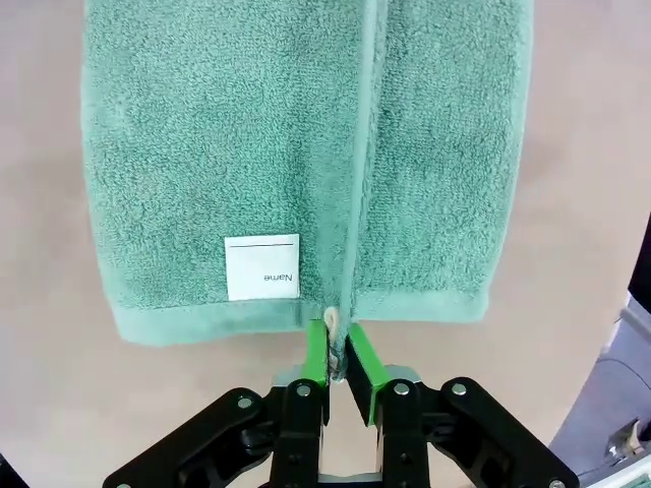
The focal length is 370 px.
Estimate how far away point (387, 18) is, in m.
0.126
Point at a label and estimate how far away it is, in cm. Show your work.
Location: (262, 266)
Edges: (225, 269), (298, 266)
Span in the image = √((298 − 225)² + (269 − 266)²) = 73 px
True span ≈ 3.2 cm
Depth = focal length × true span / span in the image = 370 × 3.2 / 73 = 16.2 cm
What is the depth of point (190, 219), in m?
0.149
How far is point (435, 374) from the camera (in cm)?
21.1
